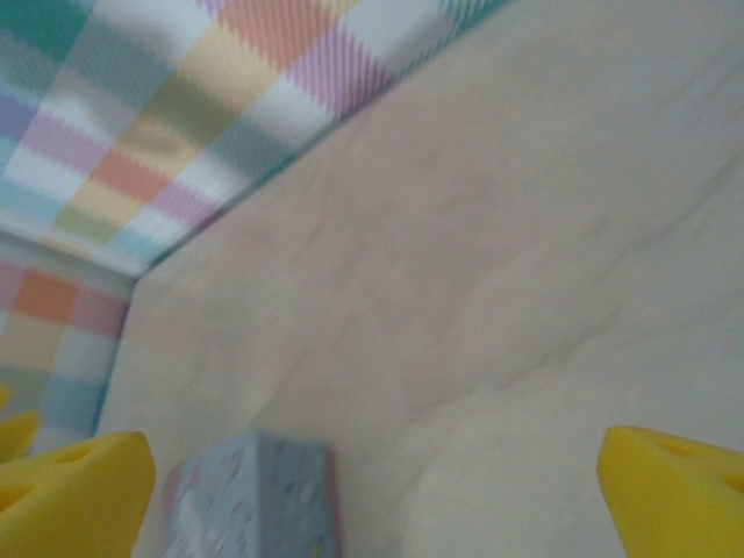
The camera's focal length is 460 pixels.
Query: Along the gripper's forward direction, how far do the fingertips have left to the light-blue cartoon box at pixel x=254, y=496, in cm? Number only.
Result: 13.5
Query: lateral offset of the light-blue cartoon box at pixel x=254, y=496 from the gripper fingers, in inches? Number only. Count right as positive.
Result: -3.0
